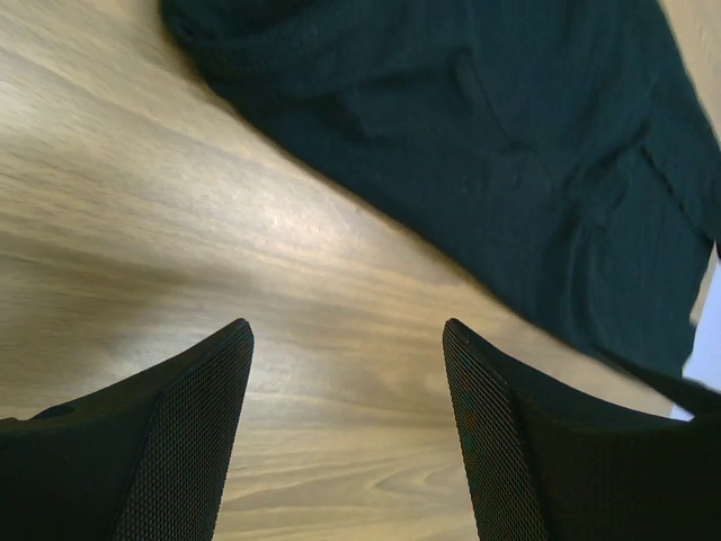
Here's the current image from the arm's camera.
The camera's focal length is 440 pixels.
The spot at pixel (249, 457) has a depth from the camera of 20.2 cm.
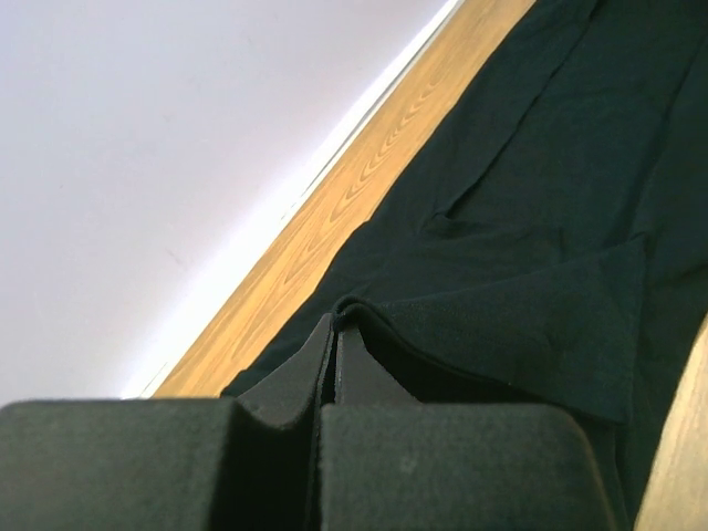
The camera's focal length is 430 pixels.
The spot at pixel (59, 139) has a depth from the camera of 39.7 cm.
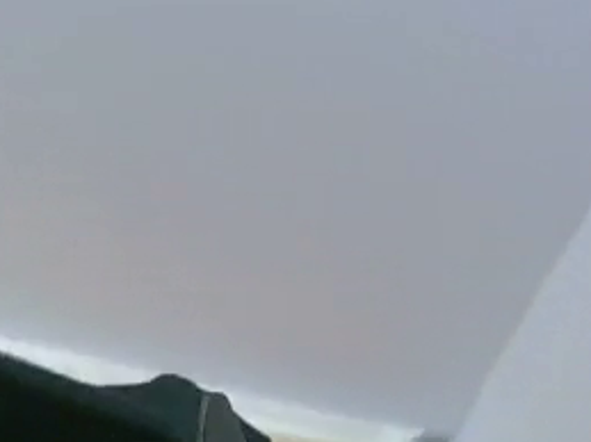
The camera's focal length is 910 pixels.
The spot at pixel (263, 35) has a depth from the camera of 57.7 cm.
